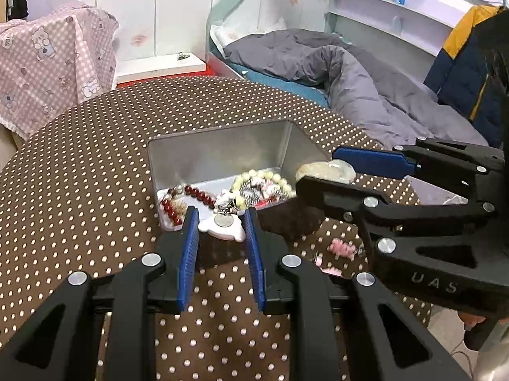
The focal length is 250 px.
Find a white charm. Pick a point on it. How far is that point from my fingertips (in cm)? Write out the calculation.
Where the fingertips would meet: at (221, 218), depth ≈ 13.1 cm
White charm: at (221, 226), depth ≈ 11.8 cm
Ahead = object depth - fingertip depth = 11.8 - 13.1 = -1.3 cm
Right of the fingertips ≈ 0.0 cm
Down from the fingertips ≈ 0.1 cm
Total distance = √(ahead² + right² + down²) = √((-1.3)² + 0.0² + 0.1²) = 1.3 cm
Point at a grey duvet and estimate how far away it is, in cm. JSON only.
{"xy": [369, 92], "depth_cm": 80.8}
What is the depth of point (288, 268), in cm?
7.3
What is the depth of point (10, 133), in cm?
78.5
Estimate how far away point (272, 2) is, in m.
1.583
